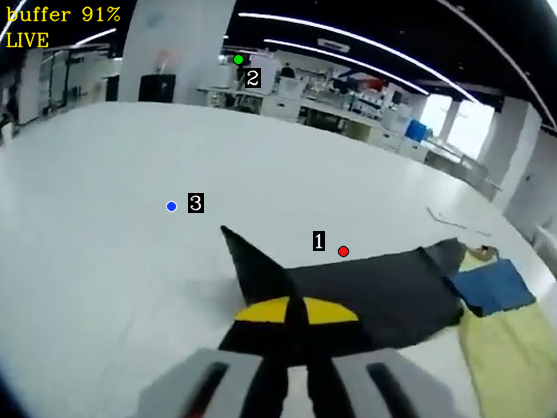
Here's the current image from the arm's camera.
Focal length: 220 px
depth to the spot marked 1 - 26.2 centimeters
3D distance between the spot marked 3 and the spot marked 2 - 592.1 centimeters
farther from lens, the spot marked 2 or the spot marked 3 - the spot marked 2
